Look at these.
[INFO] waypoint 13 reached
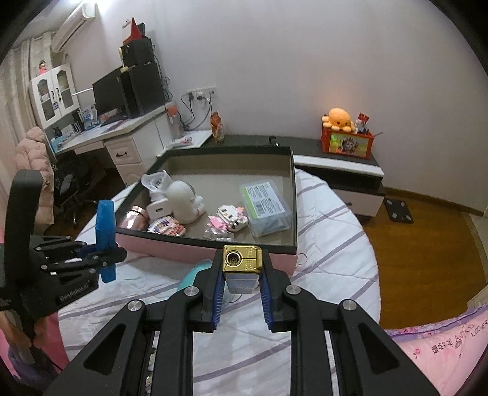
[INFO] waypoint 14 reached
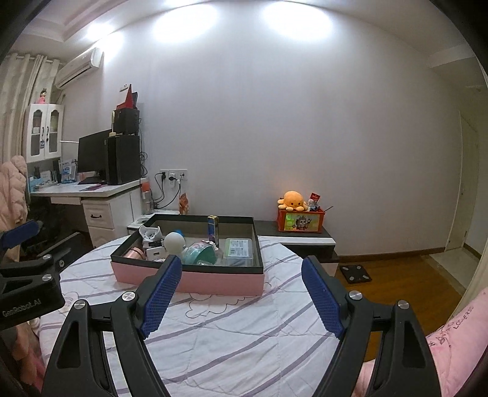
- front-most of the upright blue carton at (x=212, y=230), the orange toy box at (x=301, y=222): the upright blue carton
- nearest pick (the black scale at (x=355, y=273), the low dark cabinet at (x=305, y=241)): the low dark cabinet
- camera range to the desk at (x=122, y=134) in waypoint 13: 93.3 centimeters
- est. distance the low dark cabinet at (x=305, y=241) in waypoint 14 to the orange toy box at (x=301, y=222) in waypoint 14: 16.5 centimeters
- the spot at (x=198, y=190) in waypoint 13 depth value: 36.1 centimeters
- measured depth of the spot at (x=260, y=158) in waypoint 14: 138.0 centimeters
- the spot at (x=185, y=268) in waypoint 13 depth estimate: 24.3 centimeters
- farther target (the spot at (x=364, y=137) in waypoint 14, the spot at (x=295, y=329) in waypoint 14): the spot at (x=364, y=137) in waypoint 14
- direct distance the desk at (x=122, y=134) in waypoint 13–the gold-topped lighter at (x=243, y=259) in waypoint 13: 121.6 centimeters
